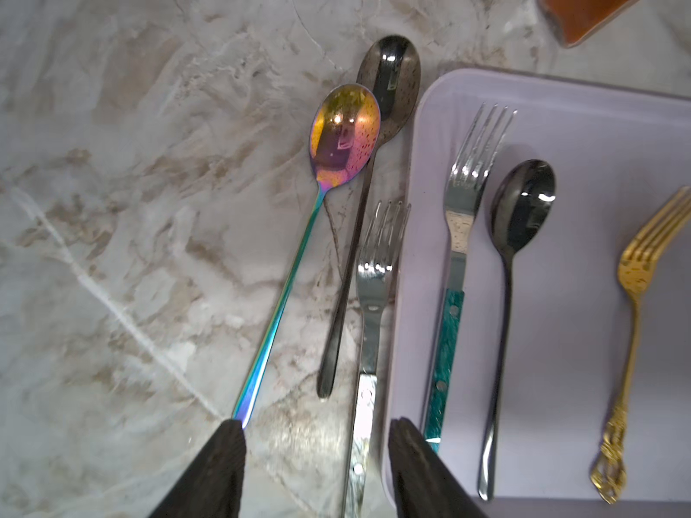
depth check: the marble table at [68, 225] beyond the spot at pixel [613, 262]?
Nope

depth check: the gold fork at [640, 270] beyond the spot at pixel [142, 406]?
Yep

How far away does the teal-handled fork at [456, 252] sit from the point where this was shot?
Approximately 19.9 cm.

How far away does the marble-handled fork at [373, 279] sit from the point where this was shot?
Roughly 19.4 cm.

Is it the case that the spot at pixel [632, 299] is closer to the camera than the black spoon at [523, 203]?
Nope

How much is the distance from the gold fork at [640, 270] to the spot at pixel [57, 57]?
Roughly 39.8 cm in a straight line.

